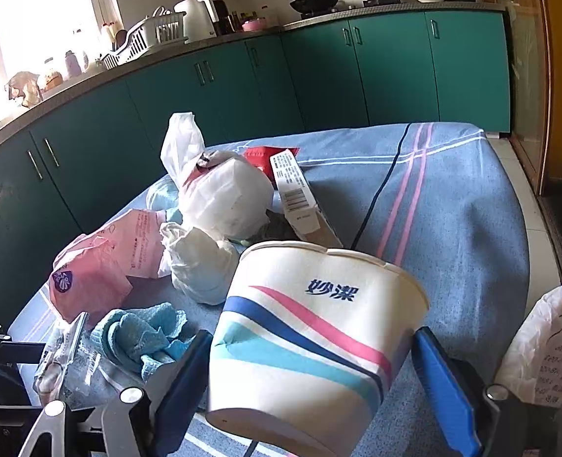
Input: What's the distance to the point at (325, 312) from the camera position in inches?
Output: 4.1 inches
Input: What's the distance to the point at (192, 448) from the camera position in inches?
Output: 4.9 inches
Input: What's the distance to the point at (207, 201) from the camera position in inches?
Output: 7.5 inches
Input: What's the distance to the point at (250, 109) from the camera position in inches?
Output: 55.7 inches
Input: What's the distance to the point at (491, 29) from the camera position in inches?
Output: 40.0 inches
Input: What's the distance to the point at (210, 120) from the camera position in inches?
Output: 47.2 inches
